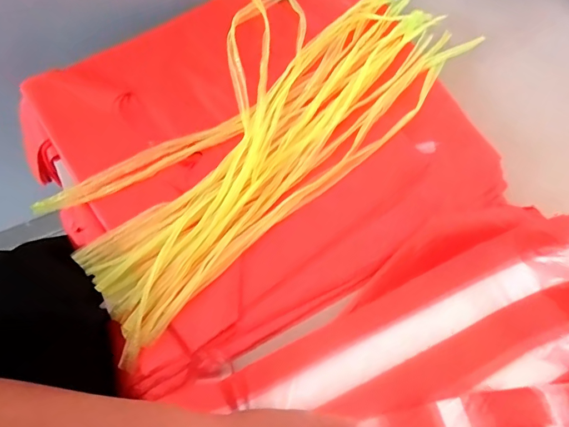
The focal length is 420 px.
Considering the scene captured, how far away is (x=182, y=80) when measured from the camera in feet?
1.716

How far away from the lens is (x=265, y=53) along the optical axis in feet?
1.737

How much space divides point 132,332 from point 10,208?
0.899 m

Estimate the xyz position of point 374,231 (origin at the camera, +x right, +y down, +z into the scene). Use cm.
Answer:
(9.9, 2.0, 46.7)

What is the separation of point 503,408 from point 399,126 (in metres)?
0.311

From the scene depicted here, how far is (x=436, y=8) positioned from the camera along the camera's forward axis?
0.663 meters

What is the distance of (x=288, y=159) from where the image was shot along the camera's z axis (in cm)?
48.3

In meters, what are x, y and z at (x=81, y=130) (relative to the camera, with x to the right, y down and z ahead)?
(-0.228, -0.092, 0.473)

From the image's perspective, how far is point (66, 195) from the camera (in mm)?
440

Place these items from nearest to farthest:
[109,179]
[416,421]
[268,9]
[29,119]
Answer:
1. [416,421]
2. [109,179]
3. [29,119]
4. [268,9]

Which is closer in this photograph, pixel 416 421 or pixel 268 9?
pixel 416 421

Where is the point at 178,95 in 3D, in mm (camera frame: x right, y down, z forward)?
(-131, -145, 520)

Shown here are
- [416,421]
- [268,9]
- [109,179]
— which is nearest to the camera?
[416,421]

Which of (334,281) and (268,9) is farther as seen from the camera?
(268,9)

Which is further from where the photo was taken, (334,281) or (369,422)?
(334,281)

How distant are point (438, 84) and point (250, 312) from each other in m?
0.353

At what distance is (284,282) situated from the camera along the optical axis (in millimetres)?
443

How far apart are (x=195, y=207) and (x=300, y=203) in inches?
4.54

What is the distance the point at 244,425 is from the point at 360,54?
17.04 inches

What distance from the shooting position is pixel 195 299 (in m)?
0.409

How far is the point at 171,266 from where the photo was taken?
41.4 cm

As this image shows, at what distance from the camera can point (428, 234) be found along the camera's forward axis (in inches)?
18.17

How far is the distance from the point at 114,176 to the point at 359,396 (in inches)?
12.93
